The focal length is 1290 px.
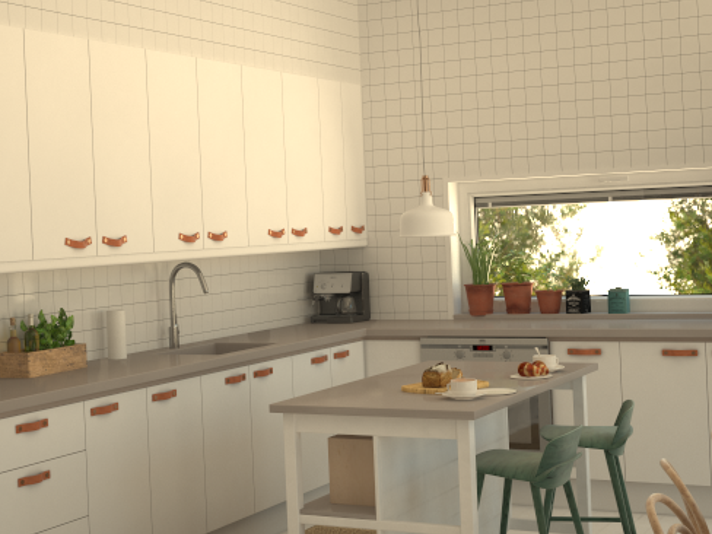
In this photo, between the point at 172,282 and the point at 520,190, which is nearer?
the point at 172,282

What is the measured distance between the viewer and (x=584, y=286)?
7171mm

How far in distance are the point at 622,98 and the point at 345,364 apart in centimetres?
206

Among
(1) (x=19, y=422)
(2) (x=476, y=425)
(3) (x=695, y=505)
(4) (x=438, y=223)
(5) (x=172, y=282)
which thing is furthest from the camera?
(5) (x=172, y=282)

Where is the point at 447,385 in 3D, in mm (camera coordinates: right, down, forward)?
(326, 425, 4657)

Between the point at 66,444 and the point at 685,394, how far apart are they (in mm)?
3054

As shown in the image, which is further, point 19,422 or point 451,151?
point 451,151

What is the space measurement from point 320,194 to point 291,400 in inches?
101

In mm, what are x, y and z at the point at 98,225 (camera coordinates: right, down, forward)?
(-1087, -176, 5437)

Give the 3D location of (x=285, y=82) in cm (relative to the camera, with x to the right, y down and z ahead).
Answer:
(-38, -98, 686)

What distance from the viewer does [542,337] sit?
6.82 metres

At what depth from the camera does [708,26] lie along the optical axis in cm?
674

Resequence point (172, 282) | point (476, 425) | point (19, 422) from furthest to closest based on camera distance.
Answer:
point (172, 282), point (476, 425), point (19, 422)

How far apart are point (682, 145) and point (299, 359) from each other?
2.31 m

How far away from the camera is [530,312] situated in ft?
24.1

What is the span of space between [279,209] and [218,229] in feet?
1.98

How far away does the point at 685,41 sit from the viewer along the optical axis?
22.3 feet

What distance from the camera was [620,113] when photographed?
697 cm

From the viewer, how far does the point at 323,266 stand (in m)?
7.85

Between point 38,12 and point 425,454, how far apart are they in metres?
2.32

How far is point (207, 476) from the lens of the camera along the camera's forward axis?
5733mm

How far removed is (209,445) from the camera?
5749 mm

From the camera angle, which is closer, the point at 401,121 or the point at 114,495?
the point at 114,495
